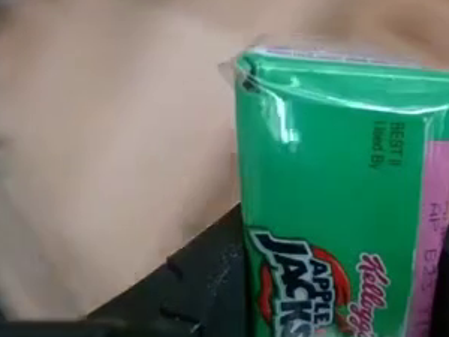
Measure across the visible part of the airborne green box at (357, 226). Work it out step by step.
True span ~ 3.2 cm
Edges: (243, 226), (446, 226)
Span in pixels = 446 - 243 = 203 px
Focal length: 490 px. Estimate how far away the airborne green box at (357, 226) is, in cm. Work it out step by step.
Depth = focal length * true span / span in pixels = 490 * 3.2 / 203 = 7.7 cm
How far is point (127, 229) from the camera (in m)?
0.313
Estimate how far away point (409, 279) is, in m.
0.075
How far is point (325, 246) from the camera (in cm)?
7.4
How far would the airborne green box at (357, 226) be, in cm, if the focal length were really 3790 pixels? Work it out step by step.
Depth = focal length * true span / span in pixels = 3790 * 3.2 / 203 = 59.7 cm
